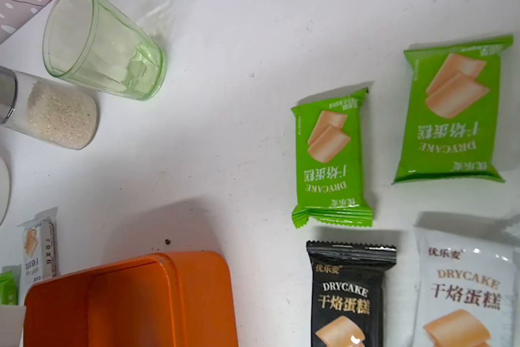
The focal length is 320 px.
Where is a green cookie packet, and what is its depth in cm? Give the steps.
Pixel: (454, 99)
Edge pixels: (449, 177), (458, 44)
Size in pixels = √((458 - 449)² + (177 - 44)²) = 133 px
True size ≈ 6.9 cm
Distance = focal length · true size / size in pixels = 320 · 6.9 / 133 = 16.6 cm
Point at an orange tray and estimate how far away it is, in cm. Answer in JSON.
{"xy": [135, 316], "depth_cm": 29.0}
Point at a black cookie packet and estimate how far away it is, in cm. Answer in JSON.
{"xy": [347, 266], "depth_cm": 18.9}
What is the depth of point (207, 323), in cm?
21.4
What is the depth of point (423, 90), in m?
0.179
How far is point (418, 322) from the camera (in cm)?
16.9
